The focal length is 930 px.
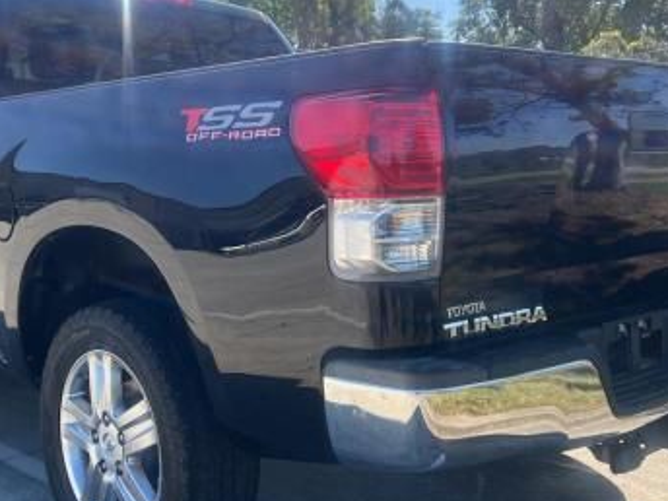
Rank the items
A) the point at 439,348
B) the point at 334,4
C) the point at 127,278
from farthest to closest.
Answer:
the point at 334,4, the point at 127,278, the point at 439,348

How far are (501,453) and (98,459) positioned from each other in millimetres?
1360

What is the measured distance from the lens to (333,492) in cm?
366

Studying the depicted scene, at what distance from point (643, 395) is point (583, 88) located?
866 millimetres

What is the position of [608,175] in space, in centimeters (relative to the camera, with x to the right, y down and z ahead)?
(78, -21, 267)

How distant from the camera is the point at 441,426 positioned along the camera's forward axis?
2128 millimetres

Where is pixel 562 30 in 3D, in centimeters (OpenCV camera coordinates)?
(1080, -1045, 4428)

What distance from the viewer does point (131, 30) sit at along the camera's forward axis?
4.23m

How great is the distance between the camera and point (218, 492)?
2.67 metres

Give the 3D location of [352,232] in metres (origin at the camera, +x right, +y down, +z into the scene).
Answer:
(0.04, -0.04, 2.16)

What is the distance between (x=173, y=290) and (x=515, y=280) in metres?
0.93

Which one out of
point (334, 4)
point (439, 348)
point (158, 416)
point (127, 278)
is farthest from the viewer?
point (334, 4)

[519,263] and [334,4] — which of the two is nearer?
[519,263]

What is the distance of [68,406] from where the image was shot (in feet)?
9.95

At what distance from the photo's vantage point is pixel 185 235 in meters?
2.49

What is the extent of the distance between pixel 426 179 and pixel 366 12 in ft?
132

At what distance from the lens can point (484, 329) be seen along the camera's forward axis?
2.33 metres

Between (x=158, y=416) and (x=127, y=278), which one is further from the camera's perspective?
(x=127, y=278)

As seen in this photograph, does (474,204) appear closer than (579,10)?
Yes

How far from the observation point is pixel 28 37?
12.8ft

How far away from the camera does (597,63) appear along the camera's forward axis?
265cm

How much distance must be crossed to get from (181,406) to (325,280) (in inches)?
26.6

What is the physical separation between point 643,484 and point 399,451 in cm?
194
